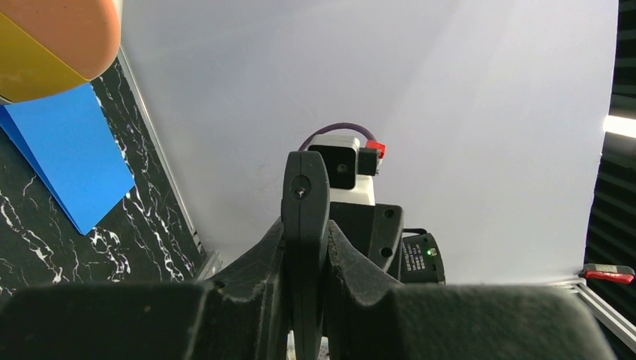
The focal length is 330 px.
Taking point (96, 295) as the reference, the blue sheet at pixel (68, 157) is farther away by 42.5 cm.
With point (88, 298) set to zero depth, point (313, 271) sits at 6.6 cm.
The z-distance from the camera to the remote at pixel (304, 226) is 9.4 cm.
Point (610, 213) is farther from the camera than point (328, 94) by 154.5 cm.
